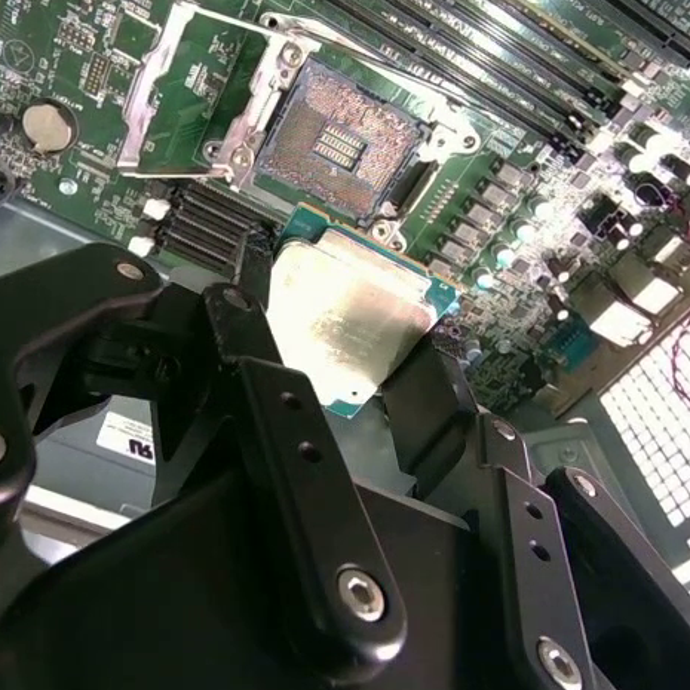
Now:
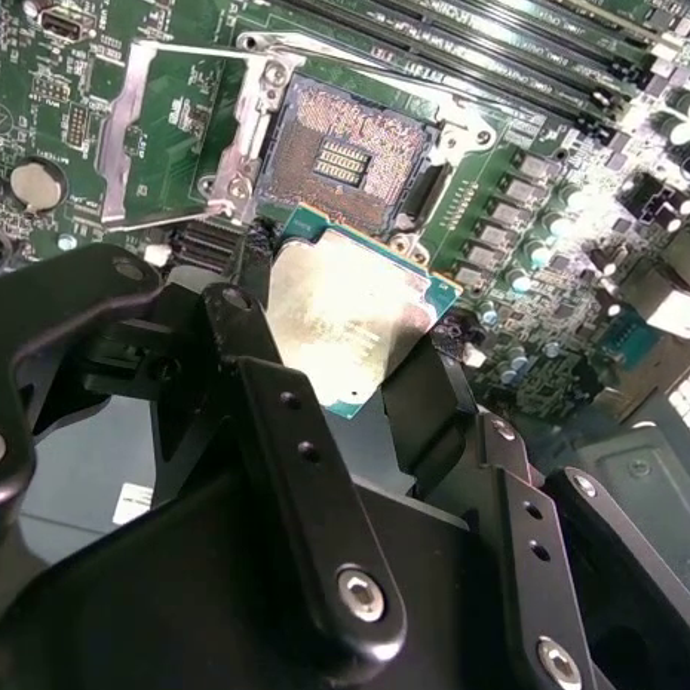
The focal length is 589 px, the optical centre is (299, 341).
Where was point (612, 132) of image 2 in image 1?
[580, 153]
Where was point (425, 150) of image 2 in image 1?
[416, 146]
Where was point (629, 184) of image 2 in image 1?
[590, 203]
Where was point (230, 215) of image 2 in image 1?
[229, 182]
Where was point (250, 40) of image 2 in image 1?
[271, 20]
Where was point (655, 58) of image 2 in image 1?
[624, 93]
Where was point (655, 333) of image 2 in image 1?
[595, 339]
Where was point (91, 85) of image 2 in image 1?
[116, 38]
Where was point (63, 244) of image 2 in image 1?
[63, 187]
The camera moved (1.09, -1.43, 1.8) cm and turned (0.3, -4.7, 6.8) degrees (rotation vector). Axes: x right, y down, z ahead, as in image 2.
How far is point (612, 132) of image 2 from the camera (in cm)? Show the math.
Same point in image 1: (580, 153)
Lens distortion: small
With the camera's turn undone = (580, 153) rotated by (-0.3, 4.7, -6.8) degrees = (616, 112)
Shift in y = 112 - 132 = -20 px
Pixels from centre = 112 - 341 = -229 px
Depth = (focal length * move down - pixels from centre * move ahead) / shift = (589 * (-1.43) - (-229) * 1.8) / (-20) = (-842.27 - (-412.2)) / (-20) = -430.07 / (-20) = 21.5 cm
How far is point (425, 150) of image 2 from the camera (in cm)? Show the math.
Same point in image 1: (416, 146)
Lens distortion: small
With the camera's turn undone = (416, 146) rotated by (-0.3, 4.7, -6.8) degrees = (442, 130)
Shift in y = 130 - 150 = -20 px
Pixels from centre = 130 - 341 = -211 px
Depth = (focal length * move down - pixels from centre * move ahead) / shift = (589 * (-1.43) - (-211) * 1.8) / (-20) = (-842.27 - (-379.8)) / (-20) = -462.47 / (-20) = 23.1 cm
